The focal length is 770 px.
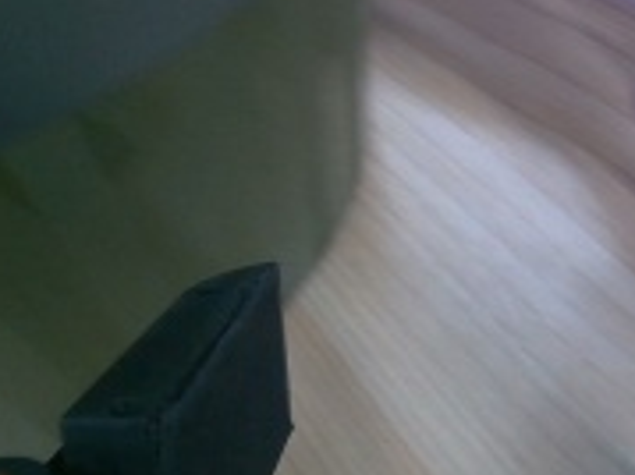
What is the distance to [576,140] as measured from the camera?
0.524ft

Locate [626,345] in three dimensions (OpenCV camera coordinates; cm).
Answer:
(5.5, 1.9, 13.0)

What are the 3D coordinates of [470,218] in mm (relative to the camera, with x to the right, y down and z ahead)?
(31, -4, 152)

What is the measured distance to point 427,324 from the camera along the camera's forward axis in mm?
140

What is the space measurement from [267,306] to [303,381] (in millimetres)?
49

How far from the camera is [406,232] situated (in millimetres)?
152

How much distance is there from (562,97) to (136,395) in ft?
0.42

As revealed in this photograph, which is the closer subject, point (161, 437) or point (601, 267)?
point (161, 437)

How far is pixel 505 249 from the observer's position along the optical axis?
146mm

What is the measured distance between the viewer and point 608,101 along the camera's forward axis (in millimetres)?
165

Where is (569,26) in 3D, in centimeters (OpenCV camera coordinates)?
(6.1, -5.2, 18.1)

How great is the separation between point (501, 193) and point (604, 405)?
0.05 metres

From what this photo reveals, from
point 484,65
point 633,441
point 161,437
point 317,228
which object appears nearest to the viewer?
point 161,437

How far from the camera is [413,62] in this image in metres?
0.18

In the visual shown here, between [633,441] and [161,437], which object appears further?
[633,441]

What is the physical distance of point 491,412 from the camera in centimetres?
12.8

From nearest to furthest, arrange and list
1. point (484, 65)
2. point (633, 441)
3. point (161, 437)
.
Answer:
point (161, 437) < point (633, 441) < point (484, 65)

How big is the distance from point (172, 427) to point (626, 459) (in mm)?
84

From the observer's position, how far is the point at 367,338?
14.0 cm

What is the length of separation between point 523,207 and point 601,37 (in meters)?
0.06

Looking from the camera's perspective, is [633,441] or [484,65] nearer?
[633,441]

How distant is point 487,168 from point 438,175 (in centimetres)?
1.1

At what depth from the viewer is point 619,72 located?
0.556 ft
